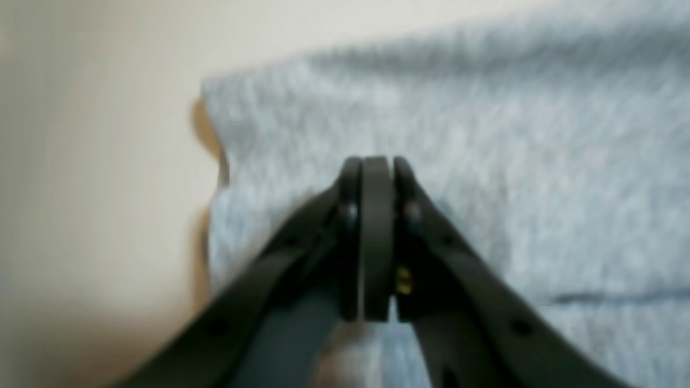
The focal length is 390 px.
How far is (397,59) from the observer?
15.5 centimetres

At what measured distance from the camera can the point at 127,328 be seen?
0.587 ft

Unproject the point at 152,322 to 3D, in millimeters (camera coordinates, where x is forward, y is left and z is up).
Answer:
(175, 84, -57)

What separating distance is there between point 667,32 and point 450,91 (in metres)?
0.078

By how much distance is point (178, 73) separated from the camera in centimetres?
19.8

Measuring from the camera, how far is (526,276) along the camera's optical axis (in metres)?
0.126

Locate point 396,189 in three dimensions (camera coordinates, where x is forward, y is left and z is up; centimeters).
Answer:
(10.9, -1.5, 0.1)

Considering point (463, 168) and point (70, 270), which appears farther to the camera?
point (70, 270)

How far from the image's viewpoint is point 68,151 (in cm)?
20.9

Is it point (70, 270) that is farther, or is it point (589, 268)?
point (70, 270)

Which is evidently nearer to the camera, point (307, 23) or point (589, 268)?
point (589, 268)

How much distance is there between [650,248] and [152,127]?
0.213 meters

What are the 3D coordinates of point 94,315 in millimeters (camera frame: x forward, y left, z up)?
(185, 114, -56)

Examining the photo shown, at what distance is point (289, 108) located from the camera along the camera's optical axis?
164 millimetres

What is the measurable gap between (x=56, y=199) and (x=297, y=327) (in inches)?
7.22

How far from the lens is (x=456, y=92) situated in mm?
151

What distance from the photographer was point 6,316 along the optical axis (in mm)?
199

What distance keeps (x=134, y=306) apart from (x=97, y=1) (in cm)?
16.5

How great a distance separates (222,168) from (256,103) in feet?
0.111

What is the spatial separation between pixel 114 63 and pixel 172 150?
0.208 ft

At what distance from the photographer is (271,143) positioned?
0.542 feet
